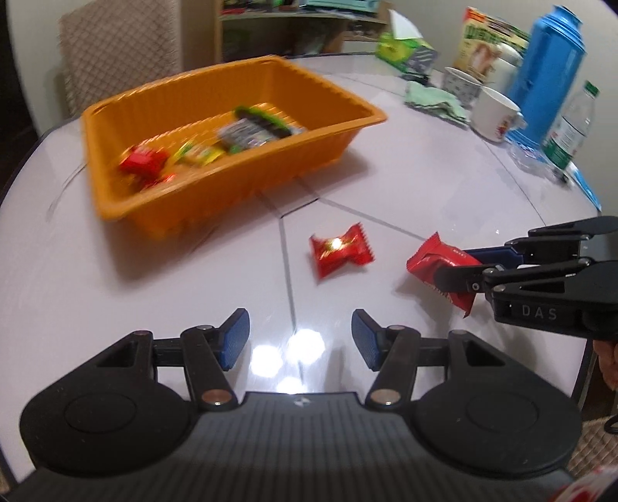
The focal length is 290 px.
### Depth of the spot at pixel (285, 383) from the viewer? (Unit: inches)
About 6.8 in from the camera.

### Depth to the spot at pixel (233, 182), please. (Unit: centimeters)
The depth is 22.6 cm.

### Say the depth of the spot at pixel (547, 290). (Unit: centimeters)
Maybe 10.1 cm.

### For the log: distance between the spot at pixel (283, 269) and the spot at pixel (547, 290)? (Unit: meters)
Roughly 0.182 m.

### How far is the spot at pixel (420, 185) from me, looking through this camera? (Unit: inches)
Roughly 12.3 in.

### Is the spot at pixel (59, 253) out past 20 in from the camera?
Nope.

